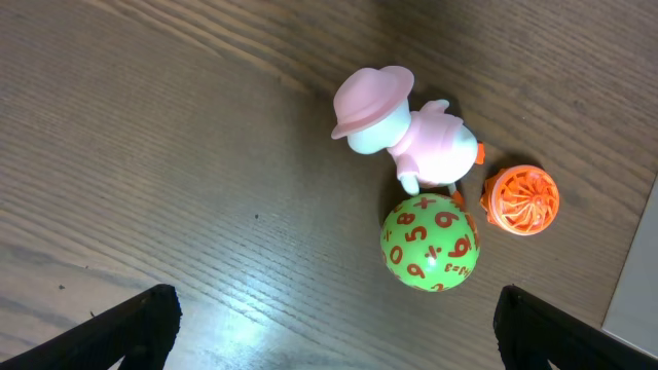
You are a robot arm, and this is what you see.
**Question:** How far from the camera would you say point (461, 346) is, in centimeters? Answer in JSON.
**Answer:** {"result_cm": 27.1}

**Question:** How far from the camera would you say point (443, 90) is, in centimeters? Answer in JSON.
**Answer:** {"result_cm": 26.5}

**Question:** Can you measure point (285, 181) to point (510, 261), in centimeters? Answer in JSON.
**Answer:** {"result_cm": 19.4}

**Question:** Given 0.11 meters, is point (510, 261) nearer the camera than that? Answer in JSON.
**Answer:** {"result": false}

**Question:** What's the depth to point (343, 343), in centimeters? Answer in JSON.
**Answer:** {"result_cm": 26.5}

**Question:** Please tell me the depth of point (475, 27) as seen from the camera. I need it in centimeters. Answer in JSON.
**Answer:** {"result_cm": 26.6}

